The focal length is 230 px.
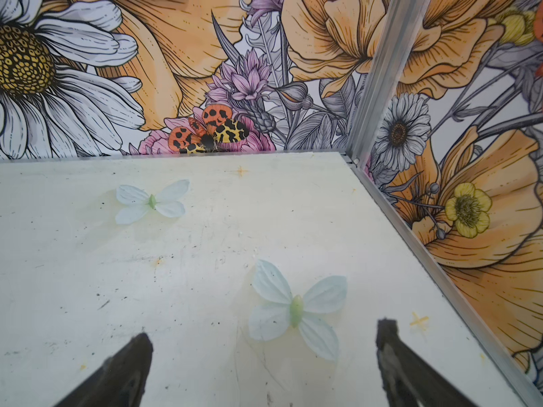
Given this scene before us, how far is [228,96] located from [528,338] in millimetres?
486

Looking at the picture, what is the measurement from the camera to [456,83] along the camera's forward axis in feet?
0.999

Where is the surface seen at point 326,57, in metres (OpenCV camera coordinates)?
(0.091, -0.228, 0.396)

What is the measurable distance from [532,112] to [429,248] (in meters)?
0.190

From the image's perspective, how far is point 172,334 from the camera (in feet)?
0.651

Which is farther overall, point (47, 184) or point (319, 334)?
point (47, 184)

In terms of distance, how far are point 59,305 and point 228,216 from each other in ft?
0.625

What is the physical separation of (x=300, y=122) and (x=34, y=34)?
1.347ft

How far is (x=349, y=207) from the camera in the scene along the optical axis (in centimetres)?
34.1

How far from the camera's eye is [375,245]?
29.2 cm

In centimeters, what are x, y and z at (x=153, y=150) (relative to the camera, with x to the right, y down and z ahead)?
(-22.7, -9.4, 43.8)

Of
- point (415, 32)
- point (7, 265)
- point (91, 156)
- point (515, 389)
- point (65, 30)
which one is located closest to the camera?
point (515, 389)

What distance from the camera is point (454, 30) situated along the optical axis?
1.003ft

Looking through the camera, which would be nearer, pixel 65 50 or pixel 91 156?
pixel 65 50

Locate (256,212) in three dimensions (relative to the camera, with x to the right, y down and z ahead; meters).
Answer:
(-0.021, 0.013, 0.319)

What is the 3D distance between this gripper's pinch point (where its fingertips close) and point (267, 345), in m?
0.125

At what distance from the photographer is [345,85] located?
0.432 metres

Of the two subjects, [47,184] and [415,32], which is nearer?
[47,184]

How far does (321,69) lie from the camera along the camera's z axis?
1.332 feet

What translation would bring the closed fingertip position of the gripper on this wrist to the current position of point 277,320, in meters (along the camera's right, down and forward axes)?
(0.009, 0.051, 0.123)

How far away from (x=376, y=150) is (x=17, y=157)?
66.5 cm

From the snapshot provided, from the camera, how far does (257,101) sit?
0.418 meters

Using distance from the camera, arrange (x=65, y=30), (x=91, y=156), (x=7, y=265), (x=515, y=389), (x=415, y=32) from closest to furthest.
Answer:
(x=515, y=389) → (x=7, y=265) → (x=65, y=30) → (x=415, y=32) → (x=91, y=156)

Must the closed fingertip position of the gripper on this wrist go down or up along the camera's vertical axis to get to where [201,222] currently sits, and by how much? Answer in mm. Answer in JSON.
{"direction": "up", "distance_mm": 30}

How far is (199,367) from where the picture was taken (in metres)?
0.182

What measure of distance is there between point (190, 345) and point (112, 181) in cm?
27.3

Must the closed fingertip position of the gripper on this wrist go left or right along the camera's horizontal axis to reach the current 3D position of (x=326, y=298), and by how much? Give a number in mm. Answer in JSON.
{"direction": "right", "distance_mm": 61}
